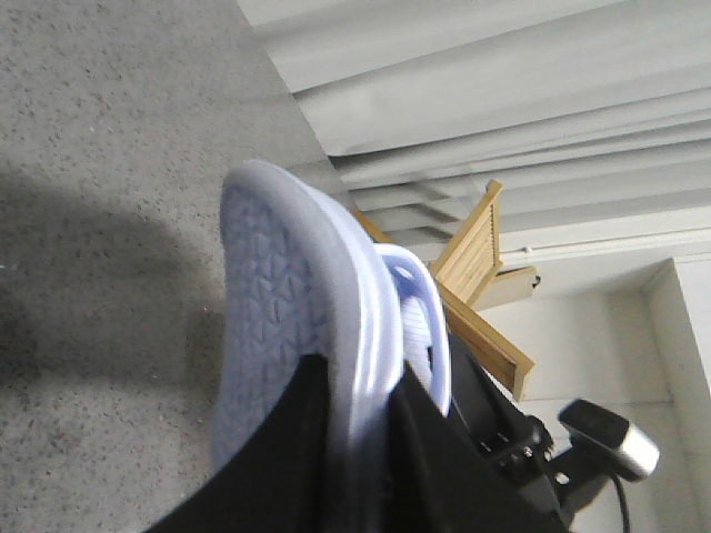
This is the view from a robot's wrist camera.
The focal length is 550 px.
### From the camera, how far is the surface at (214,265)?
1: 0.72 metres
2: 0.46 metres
2

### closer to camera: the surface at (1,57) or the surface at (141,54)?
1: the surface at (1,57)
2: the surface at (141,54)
1

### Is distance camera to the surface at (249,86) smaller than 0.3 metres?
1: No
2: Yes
1

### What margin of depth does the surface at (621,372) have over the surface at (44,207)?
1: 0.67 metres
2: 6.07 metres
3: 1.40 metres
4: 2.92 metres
3

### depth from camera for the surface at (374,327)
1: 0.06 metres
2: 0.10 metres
2

